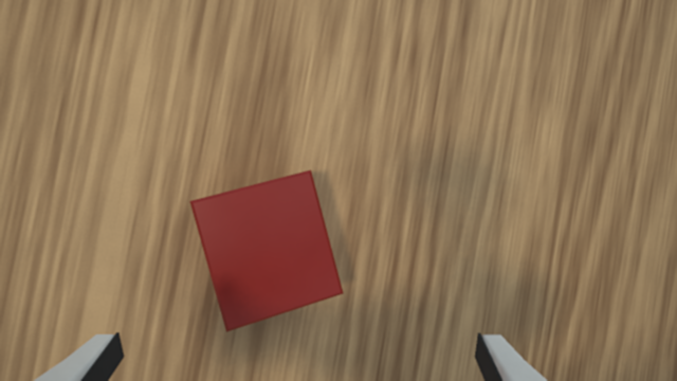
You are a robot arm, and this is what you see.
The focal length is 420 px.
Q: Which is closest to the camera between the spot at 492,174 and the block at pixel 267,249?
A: the block at pixel 267,249
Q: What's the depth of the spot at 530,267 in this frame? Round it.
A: Around 9 inches.
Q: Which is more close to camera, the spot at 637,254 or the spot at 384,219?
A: The spot at 384,219.
